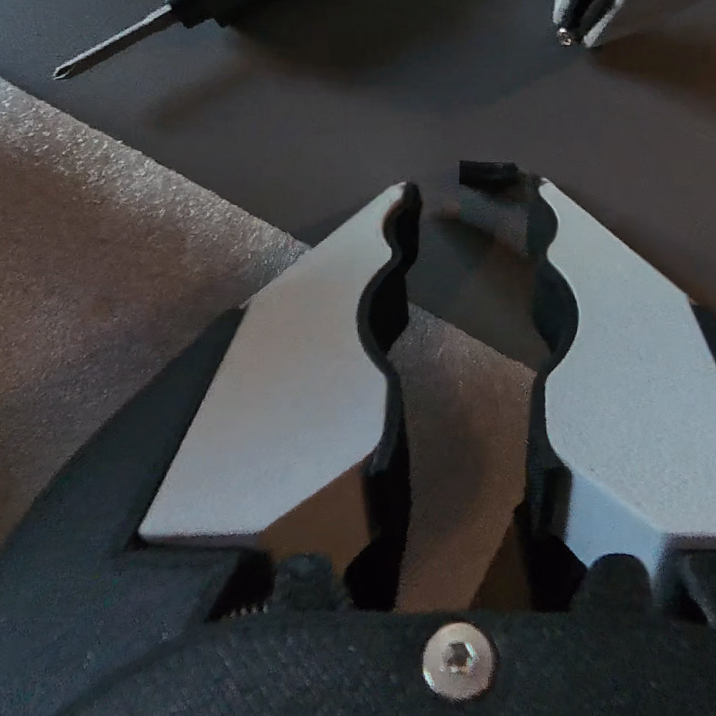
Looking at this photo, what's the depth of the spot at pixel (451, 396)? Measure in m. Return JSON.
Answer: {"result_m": 0.156}
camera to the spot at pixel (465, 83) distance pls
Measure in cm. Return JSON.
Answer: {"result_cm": 14.7}
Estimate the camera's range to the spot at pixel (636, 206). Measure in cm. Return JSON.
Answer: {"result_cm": 14.6}
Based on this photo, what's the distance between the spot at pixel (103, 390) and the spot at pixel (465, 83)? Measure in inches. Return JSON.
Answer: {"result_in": 4.7}
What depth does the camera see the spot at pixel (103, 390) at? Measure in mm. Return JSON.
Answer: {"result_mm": 165}
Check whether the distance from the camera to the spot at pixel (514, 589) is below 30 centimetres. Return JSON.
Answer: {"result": true}
